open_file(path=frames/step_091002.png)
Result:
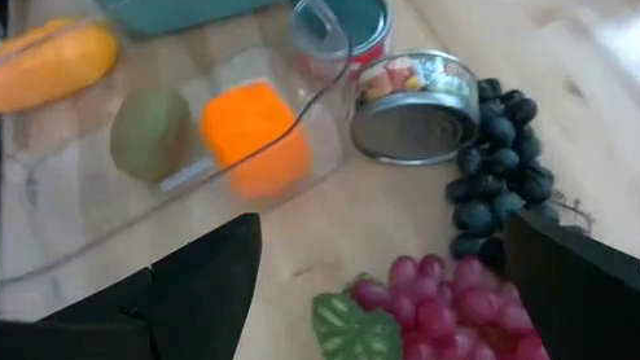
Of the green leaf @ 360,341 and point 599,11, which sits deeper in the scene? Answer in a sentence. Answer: It would be point 599,11.
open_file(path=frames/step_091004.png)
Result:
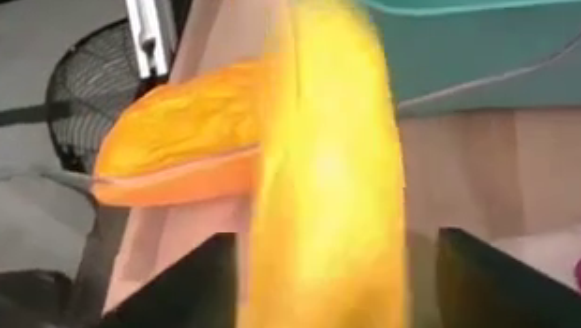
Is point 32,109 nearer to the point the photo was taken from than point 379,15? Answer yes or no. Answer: No
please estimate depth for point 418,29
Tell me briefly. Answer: Roughly 21.5 cm.
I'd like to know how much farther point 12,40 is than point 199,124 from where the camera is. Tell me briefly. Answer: Looks like 181.1 cm.
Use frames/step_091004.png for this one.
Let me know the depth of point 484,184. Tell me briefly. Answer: Roughly 25.1 cm.
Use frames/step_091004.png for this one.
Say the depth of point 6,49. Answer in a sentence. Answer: That's 204.3 cm.
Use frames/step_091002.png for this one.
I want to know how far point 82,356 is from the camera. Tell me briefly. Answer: Looks like 4.8 cm.
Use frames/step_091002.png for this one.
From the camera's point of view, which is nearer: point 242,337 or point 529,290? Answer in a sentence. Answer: Point 529,290 is nearer.
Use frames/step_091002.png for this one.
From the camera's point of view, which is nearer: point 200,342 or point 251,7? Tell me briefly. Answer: Looks like point 200,342.
